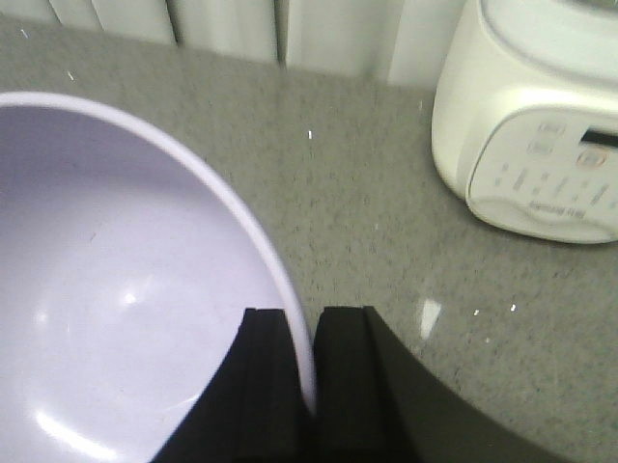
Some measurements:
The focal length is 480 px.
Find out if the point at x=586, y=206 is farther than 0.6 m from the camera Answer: no
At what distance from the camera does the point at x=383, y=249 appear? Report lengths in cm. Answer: 43.3 cm
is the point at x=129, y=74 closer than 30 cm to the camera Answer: no
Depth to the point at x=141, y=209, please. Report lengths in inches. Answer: 5.5 in
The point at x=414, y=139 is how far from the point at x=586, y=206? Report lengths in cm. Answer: 18.5 cm
